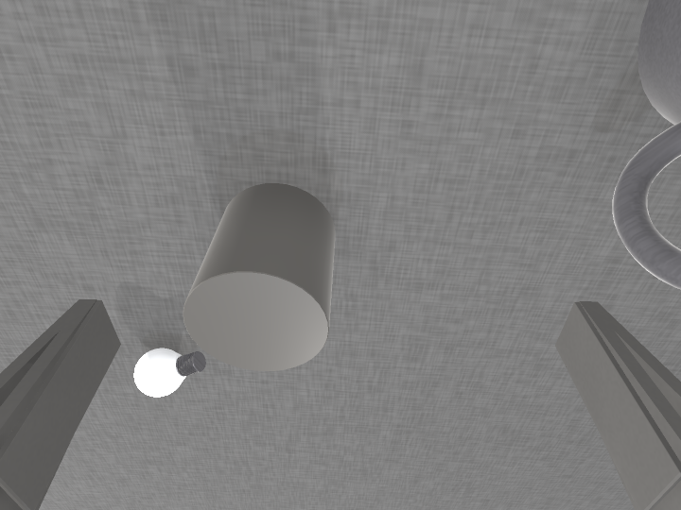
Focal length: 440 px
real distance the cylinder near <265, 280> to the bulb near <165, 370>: 13.3 centimetres
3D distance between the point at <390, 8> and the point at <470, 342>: 17.9 centimetres
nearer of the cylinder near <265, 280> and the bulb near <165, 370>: the cylinder
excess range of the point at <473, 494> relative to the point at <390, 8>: 22.2 centimetres
